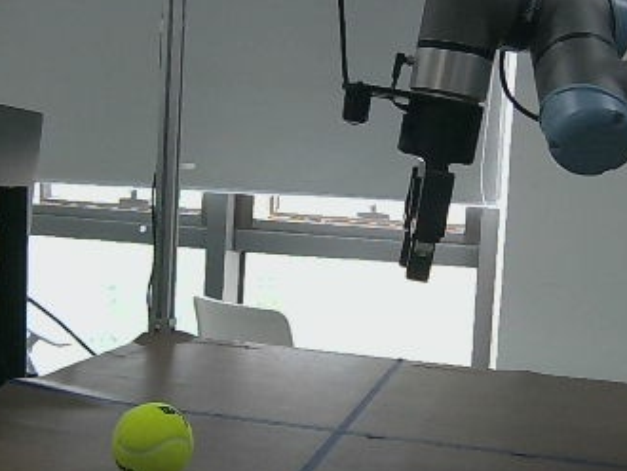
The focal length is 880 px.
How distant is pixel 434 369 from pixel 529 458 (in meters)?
0.379

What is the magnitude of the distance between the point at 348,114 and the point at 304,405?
38.0 cm

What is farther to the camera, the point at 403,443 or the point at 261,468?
the point at 403,443

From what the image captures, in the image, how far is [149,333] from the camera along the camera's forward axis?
1.400 metres

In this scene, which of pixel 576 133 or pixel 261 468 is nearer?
pixel 576 133

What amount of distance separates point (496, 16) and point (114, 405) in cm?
58.2

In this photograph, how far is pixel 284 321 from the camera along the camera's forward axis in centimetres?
218.8

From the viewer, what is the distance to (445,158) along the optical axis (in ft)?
2.652

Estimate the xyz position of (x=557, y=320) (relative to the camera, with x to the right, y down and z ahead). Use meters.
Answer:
(0.706, 0.245, 2.531)

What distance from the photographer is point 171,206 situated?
1.403 meters

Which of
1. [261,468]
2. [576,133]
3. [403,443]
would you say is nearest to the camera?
[576,133]

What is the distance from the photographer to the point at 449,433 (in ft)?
3.121

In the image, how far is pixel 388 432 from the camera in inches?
37.29

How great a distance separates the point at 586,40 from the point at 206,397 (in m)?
0.582

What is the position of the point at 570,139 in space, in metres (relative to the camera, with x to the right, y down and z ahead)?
(0.211, -0.079, 0.715)

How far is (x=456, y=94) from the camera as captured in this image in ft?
2.615

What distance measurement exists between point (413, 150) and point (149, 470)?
1.200 feet

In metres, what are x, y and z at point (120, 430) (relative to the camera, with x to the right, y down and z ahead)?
(-0.162, 0.164, 0.752)

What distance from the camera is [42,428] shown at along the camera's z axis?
89.3 centimetres

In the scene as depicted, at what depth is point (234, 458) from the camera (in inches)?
32.76

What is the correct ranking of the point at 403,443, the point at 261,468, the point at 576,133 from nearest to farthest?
the point at 576,133 → the point at 261,468 → the point at 403,443

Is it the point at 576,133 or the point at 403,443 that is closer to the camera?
the point at 576,133

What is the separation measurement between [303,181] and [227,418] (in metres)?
1.787
